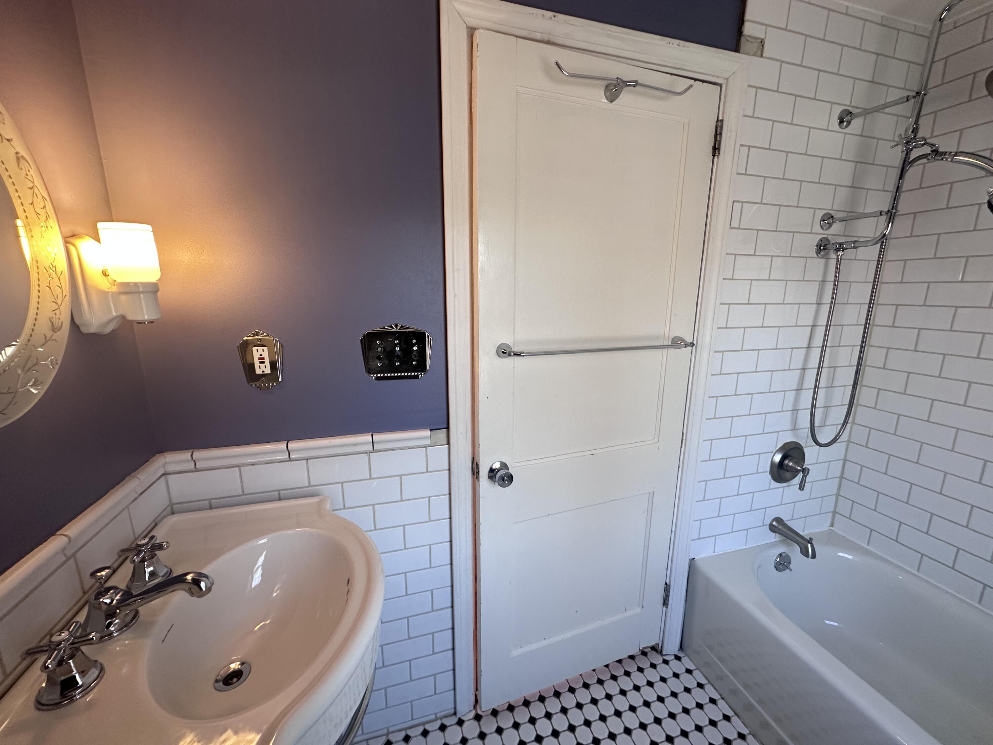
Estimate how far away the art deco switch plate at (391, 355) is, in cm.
106.9
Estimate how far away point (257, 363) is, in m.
0.971
